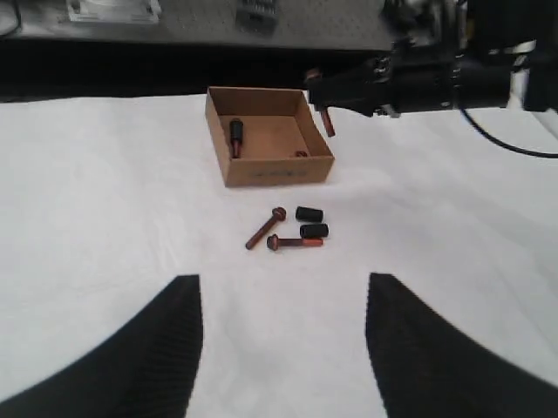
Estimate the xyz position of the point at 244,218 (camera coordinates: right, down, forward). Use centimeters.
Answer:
(-4.4, 3.4, 53.1)

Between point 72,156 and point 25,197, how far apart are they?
0.074m

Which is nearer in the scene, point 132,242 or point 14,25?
point 132,242

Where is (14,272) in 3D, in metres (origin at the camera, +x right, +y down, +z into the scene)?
(-0.259, 0.080, 0.424)

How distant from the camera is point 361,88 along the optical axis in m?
0.359

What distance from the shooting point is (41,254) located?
441 millimetres

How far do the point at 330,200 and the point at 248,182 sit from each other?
0.115 m

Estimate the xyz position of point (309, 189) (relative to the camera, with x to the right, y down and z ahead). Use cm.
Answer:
(4.0, -0.1, 58.7)

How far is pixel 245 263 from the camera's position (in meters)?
0.492

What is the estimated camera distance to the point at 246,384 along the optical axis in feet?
1.350

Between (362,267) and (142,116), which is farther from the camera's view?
(142,116)

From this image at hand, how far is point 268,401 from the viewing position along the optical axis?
40.7 centimetres

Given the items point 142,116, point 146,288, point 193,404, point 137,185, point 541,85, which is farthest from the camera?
point 142,116

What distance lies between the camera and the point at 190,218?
511 mm

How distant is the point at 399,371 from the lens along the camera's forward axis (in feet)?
0.305

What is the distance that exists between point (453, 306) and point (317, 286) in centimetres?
17.1

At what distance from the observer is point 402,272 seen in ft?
1.762

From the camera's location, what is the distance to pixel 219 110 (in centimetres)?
62.6

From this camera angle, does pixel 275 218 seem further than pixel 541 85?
Yes

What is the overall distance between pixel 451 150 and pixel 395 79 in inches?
16.30

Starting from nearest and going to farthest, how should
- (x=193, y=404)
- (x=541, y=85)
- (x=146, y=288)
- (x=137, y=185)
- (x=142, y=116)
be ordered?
(x=541, y=85)
(x=193, y=404)
(x=146, y=288)
(x=137, y=185)
(x=142, y=116)

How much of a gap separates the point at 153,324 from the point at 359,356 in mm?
411

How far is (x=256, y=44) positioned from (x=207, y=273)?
0.378 meters
